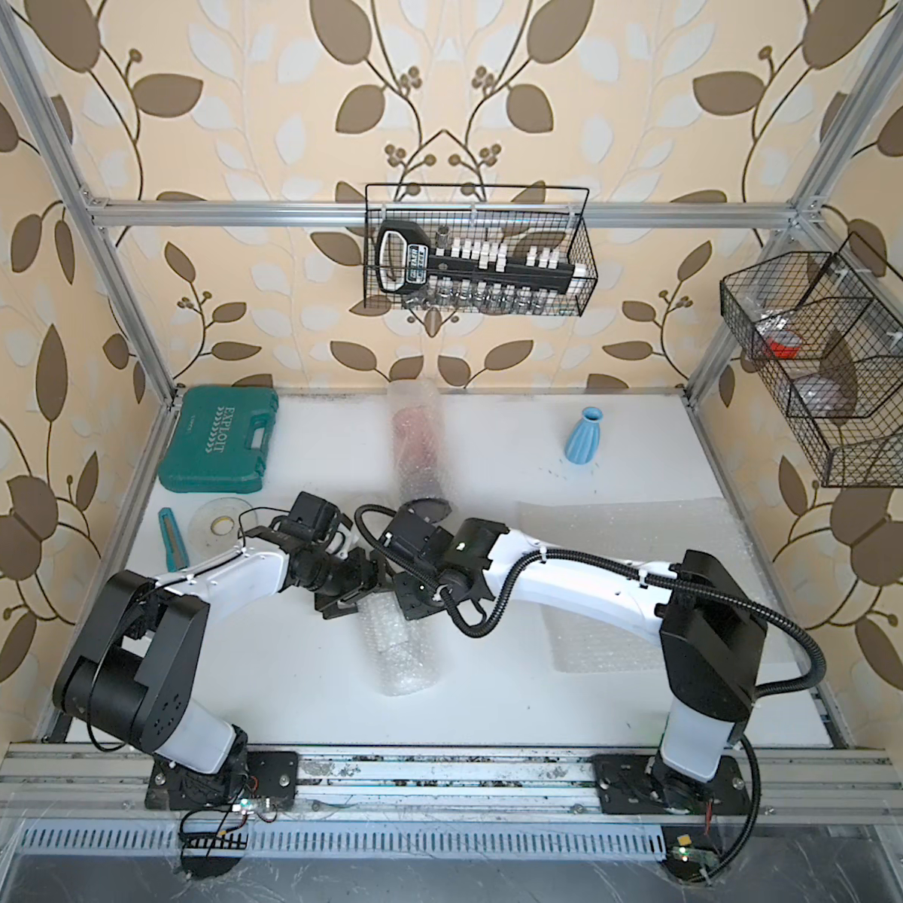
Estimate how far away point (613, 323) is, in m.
1.122
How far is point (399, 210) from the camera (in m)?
0.914
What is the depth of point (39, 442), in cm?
85.6
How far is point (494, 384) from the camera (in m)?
1.254
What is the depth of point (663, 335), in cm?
114.9
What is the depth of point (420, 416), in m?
1.055
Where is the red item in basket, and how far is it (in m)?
(774, 349), 0.829 m
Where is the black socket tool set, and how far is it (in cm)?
(463, 272), 86.2 cm
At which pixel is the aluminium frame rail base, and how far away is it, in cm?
(363, 825), 72.6 cm
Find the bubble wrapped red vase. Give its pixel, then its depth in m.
(418, 414), 1.059 m
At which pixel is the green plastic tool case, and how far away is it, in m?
(219, 439), 1.083 m
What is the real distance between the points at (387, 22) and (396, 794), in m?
1.042
